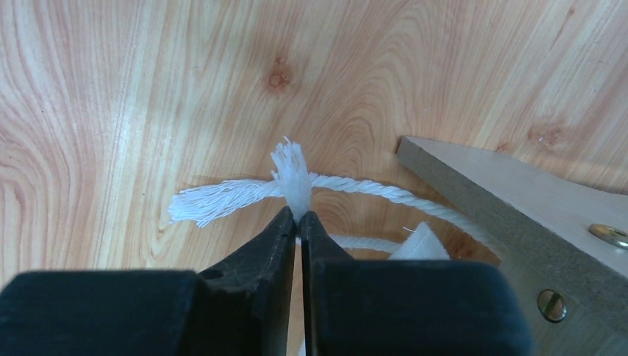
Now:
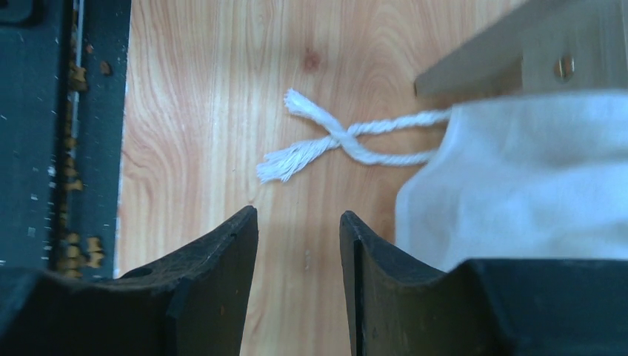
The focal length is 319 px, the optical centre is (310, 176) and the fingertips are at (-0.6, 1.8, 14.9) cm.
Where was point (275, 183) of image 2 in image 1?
[192, 222]
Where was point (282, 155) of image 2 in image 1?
[206, 193]
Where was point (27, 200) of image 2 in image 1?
out of view
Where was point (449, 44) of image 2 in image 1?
[462, 100]
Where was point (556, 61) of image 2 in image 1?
[545, 290]
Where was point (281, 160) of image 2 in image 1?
[202, 200]
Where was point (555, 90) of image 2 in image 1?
[528, 312]
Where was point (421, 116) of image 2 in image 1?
[390, 189]
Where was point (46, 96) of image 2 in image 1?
out of view
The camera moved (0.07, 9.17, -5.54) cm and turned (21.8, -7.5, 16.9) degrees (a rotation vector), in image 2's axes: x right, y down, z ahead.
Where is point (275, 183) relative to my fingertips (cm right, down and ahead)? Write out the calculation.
Match in image 1: (192, 222)
Lens distortion: small
Corrected for the turn = (192, 222) rotated by (-21.8, 7.5, -16.9) degrees = (262, 386)
Parallax in y = 386 - 183 = 203 px
Pixels from centre = 386 - 176 = 210 px
Depth = (focal length * move down - pixels from centre * move ahead) / parallax = (319 * 9.17 - 210 * (-5.54)) / 203 = (2925.23 - (-1163.4)) / 203 = 4088.63 / 203 = 20.1 cm
Right of the camera = (x - centre x) * depth / focal length = (275 - 310) * 20.1 / 319 = -2.2 cm
Down from the camera = (y - centre y) * depth / focal length = (183 - 176) * 20.1 / 319 = 0.4 cm
From the fingertips = (right, down, depth) - fingertips = (-2.2, 0.4, 20.1) - (-0.6, 1.8, 14.9) = (-1.6, -1.4, 5.2) cm
Between the fingers? no
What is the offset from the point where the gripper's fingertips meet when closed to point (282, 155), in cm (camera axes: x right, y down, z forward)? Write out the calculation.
Match in image 1: (206, 193)
Lens distortion: small
Corrected for the turn = (206, 193) rotated by (-21.8, 7.5, -16.9) degrees = (270, 346)
Parallax in y = 346 - 155 = 191 px
Pixels from centre = 346 - 176 = 170 px
Depth = (focal length * move down - pixels from centre * move ahead) / parallax = (319 * 9.17 - 170 * (-5.54)) / 191 = (2925.23 - (-941.8)) / 191 = 3867.03 / 191 = 20.2 cm
Right of the camera = (x - centre x) * depth / focal length = (282 - 310) * 20.2 / 319 = -1.8 cm
Down from the camera = (y - centre y) * depth / focal length = (155 - 176) * 20.2 / 319 = -1.3 cm
From the fingertips = (right, down, depth) - fingertips = (-1.8, -1.3, 20.2) - (-0.6, 1.8, 14.9) = (-1.2, -3.1, 5.3) cm
Between the fingers? no
